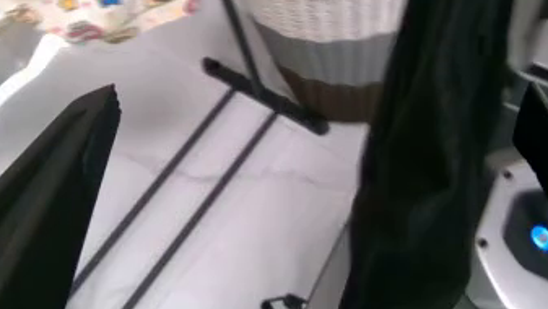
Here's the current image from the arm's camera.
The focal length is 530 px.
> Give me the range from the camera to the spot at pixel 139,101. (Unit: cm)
143 cm
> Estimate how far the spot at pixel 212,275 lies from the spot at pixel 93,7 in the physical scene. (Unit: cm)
68 cm
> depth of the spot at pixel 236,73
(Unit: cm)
139 cm
